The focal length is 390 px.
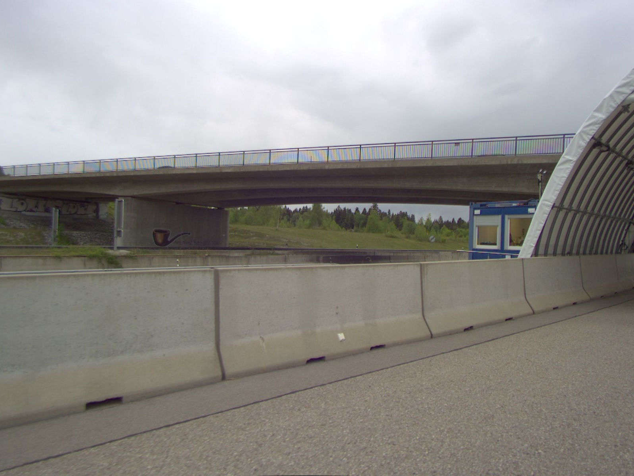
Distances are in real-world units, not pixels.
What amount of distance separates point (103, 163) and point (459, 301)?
136ft

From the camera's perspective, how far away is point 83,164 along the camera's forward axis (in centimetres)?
4040

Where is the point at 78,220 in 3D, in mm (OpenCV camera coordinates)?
(-34111, -2385, 54975)

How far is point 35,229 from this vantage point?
4583 cm

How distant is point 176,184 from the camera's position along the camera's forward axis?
3754 cm

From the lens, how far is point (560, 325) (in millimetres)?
7252

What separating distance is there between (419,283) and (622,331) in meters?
3.67

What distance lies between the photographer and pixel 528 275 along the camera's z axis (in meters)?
8.67

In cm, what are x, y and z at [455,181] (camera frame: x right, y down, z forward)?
(973, -384, 2771)

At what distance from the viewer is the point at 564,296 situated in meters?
9.71

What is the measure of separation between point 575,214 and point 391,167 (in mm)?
16286

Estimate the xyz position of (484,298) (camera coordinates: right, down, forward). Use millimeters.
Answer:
(3181, 1093, 7480)

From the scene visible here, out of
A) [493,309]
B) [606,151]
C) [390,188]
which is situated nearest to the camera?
[493,309]

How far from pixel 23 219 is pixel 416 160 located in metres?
50.5

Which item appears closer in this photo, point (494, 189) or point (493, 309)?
point (493, 309)

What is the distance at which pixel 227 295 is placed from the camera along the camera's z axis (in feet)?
14.2

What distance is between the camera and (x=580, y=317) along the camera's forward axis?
7.96 m

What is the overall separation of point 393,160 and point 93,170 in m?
30.5

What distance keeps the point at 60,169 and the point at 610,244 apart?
158ft

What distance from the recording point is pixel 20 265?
723 inches

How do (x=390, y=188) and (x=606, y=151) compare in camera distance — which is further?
(x=390, y=188)

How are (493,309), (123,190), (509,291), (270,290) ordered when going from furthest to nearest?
(123,190) > (509,291) > (493,309) > (270,290)
